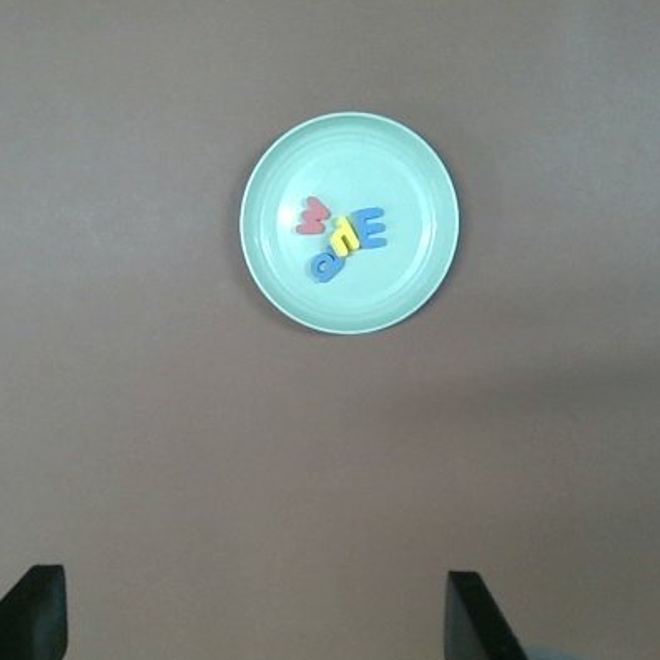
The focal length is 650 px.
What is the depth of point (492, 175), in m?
0.60
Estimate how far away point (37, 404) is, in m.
0.65
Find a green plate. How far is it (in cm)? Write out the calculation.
Position in the image: (349, 165)
Endpoints: (349, 113), (349, 333)
Apparent size = 333 − 113 = 220 px
Actual size ≈ 19.9 cm
Depth = focal length × actual size / apparent size = 650 × 19.9 / 220 = 58.8 cm
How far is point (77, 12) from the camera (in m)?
0.59
